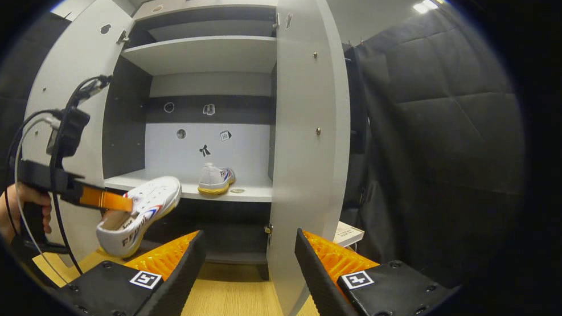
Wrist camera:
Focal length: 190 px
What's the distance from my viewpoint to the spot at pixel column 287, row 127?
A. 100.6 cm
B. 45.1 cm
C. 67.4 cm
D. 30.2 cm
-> D. 30.2 cm
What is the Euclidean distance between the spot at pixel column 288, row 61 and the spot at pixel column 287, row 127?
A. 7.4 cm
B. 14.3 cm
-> B. 14.3 cm
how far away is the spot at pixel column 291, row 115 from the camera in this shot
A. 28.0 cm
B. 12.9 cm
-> A. 28.0 cm
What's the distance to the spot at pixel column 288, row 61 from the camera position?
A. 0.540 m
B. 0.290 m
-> B. 0.290 m
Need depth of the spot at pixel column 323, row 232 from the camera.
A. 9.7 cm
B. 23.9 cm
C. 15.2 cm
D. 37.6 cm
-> C. 15.2 cm
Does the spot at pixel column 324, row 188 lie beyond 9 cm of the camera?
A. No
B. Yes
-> B. Yes
